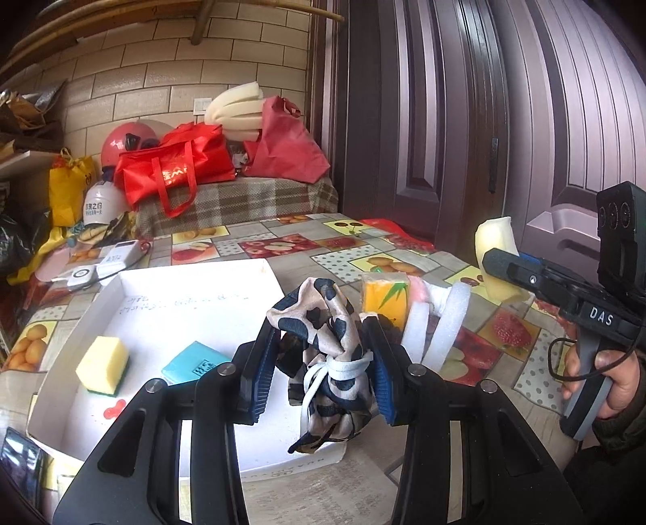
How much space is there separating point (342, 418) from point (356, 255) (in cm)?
44.2

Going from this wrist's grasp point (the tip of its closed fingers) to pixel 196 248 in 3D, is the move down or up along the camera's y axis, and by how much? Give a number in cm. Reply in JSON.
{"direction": "up", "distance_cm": 7.0}

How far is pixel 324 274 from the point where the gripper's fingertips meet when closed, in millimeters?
298

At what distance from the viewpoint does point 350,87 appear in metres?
0.806

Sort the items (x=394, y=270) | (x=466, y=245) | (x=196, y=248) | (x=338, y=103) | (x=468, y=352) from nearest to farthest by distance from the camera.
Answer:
(x=468, y=352)
(x=394, y=270)
(x=196, y=248)
(x=466, y=245)
(x=338, y=103)

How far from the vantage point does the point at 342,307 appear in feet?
0.301

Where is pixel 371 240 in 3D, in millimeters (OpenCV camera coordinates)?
(127, -58, 603)

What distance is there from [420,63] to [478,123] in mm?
456

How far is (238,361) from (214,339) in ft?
0.637

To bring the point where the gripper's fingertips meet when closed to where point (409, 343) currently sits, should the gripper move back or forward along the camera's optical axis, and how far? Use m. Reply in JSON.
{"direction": "forward", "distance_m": 0.062}

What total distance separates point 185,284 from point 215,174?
541mm

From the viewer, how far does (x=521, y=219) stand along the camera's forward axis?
528mm

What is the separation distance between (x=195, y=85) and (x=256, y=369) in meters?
1.235

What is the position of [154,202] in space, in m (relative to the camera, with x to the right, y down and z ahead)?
(-0.522, -0.196, 0.645)

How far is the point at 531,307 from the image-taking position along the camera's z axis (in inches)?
12.18

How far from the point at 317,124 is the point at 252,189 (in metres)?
0.461

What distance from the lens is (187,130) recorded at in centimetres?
67.4

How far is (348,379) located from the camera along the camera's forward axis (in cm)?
7.8

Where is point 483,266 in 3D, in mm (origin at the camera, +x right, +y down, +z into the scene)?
(109, 2, 139)

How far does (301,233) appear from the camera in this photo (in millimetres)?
645

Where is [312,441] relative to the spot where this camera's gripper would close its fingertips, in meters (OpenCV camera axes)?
(-0.003, 0.034, -0.052)

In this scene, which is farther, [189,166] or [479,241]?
[189,166]

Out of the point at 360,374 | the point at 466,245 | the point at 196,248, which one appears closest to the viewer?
the point at 360,374

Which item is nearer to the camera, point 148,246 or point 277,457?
point 277,457

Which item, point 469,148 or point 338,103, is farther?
point 338,103

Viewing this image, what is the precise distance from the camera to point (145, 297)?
31.0 cm

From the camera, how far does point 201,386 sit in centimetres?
6.6
